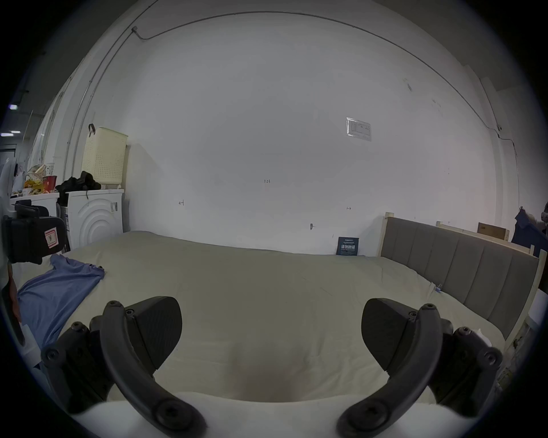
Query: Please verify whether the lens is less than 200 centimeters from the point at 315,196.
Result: Yep.
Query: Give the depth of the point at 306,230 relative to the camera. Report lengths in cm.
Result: 112.4
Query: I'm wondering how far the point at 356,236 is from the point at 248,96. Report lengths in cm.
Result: 134.4
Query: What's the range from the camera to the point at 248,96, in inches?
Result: 39.1
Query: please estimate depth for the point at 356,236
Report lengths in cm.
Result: 112.8
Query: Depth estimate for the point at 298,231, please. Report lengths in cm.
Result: 112.5
